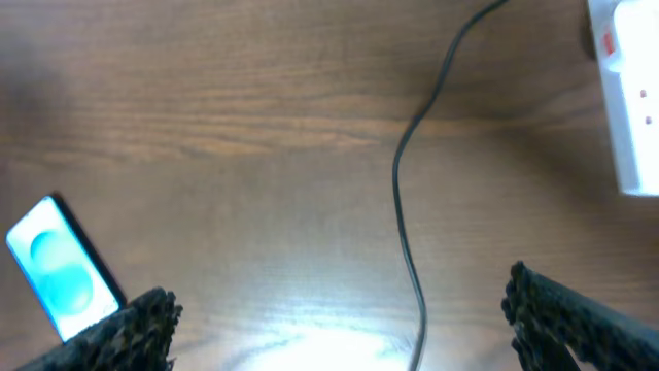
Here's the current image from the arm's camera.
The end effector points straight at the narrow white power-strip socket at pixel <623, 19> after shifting 22.2 centimetres right and 8.0 centimetres up.
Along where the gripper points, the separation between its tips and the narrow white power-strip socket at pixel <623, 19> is 20.9 centimetres.
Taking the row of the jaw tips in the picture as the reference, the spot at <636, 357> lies below it.
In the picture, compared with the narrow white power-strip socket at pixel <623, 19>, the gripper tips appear lower.
